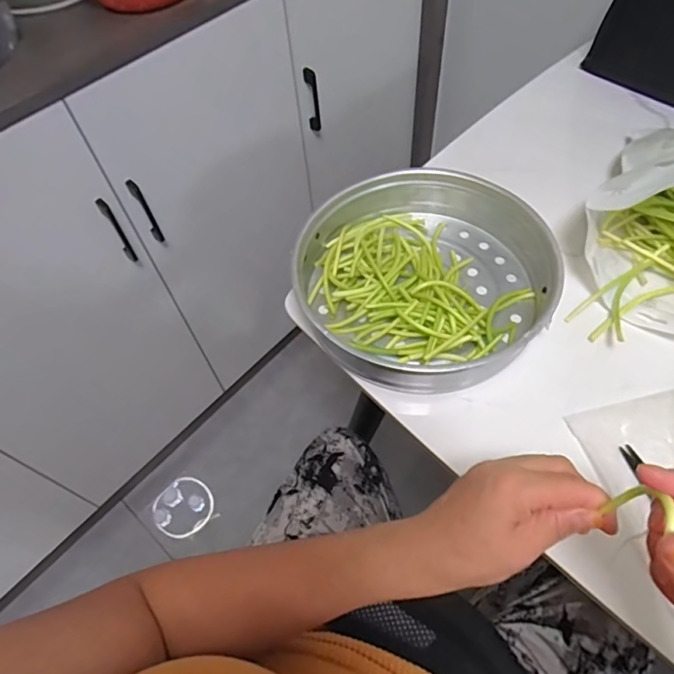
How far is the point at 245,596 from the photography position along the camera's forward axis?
1.017 ft

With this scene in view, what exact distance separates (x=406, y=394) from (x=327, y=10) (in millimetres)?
700

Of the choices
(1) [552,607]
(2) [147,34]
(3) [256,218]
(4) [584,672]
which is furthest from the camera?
(3) [256,218]

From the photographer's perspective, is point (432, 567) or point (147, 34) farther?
point (147, 34)

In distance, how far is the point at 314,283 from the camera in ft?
1.842

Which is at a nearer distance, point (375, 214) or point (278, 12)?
point (375, 214)

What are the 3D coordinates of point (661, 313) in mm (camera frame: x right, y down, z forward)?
(330, -24, 501)

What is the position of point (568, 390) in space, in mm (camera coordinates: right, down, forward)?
(221, 52, 471)

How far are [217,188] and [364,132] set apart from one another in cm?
40.8

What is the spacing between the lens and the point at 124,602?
0.987 ft

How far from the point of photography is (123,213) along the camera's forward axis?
2.467 feet

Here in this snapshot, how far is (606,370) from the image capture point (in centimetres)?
48.2

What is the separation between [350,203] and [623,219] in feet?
1.004

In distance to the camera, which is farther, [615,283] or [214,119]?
[214,119]

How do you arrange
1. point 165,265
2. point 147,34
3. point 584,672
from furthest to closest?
1. point 165,265
2. point 147,34
3. point 584,672

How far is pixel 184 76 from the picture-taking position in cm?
70.1

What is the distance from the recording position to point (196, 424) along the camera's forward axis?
124.9cm

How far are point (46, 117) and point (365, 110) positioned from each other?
660mm

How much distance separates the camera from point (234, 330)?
114.7 centimetres

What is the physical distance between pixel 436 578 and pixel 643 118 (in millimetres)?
818

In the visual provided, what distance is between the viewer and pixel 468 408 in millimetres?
463

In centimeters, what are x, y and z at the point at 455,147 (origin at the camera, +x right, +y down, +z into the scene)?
(17.0, -27.2, 70.6)

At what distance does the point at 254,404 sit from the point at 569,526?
1.086 metres
